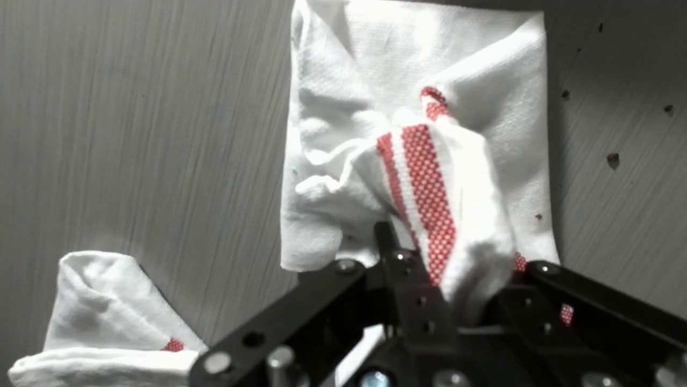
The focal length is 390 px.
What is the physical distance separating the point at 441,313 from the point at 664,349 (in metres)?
0.055

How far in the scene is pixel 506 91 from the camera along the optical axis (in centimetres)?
16.3

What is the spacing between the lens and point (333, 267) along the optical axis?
0.118 metres

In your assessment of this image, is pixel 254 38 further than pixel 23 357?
No

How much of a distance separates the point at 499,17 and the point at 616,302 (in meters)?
0.135

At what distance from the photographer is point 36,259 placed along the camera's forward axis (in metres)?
0.258

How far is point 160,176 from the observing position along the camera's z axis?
23.1 cm

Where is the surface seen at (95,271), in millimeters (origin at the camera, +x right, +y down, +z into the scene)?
(-151, 46, 238)

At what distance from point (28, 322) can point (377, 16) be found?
1.008 ft

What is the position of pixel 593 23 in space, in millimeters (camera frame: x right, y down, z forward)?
(116, -80, 184)

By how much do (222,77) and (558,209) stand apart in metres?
0.194

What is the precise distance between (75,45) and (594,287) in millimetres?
259

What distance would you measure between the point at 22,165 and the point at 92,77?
0.075 meters

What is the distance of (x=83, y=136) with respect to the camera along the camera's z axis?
227 mm

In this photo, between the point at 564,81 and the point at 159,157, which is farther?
the point at 159,157

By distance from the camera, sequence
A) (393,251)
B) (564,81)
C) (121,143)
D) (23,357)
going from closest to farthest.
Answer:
(393,251), (564,81), (121,143), (23,357)

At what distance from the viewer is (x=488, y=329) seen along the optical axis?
0.101 meters

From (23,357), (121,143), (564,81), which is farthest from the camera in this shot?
(23,357)

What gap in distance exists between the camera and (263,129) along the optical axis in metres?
0.216

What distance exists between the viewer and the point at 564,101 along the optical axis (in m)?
0.196

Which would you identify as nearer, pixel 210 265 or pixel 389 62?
pixel 389 62

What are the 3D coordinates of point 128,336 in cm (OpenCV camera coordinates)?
(-13.4, 8.7, 24.4)

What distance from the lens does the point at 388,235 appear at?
0.152 meters
